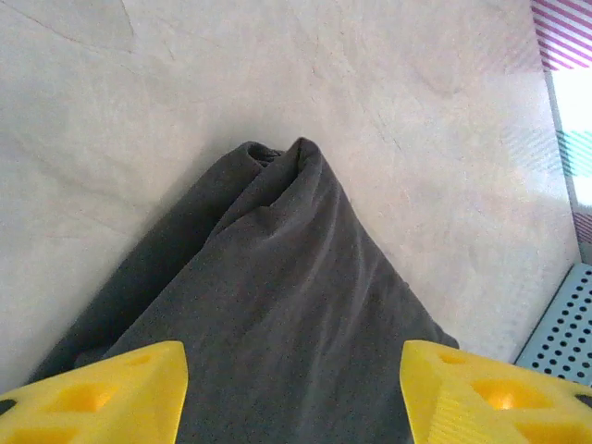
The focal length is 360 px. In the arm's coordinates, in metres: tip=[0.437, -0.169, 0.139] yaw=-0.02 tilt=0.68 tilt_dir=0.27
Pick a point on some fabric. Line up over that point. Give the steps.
Fabric: pixel (262, 272)
Going straight down, the gripper lands at: (153, 248)
Offset right in the image ≈ 0.047 m
Offset up in the image ≈ -0.018 m
Image right, in the arm's axes = (cos(yaw), sin(yaw)) = (cos(-0.02), sin(-0.02)) = (1.000, -0.020)
Image up, in the arm's axes = (-sin(yaw), cos(yaw)) = (0.020, 1.000)
Move = offset right × image right + offset up × image up = 0.047 × (1.000, -0.020) + (-0.018) × (0.020, 1.000) = (0.047, -0.019) m
Goal = tip + move = (0.437, -0.169) + (0.047, -0.019) = (0.484, -0.188) m
Distance to move = √(0.047² + (-0.019)²) = 0.051 m
Already lined up (within 0.02 m)? 0.051 ≥ 0.02, so no
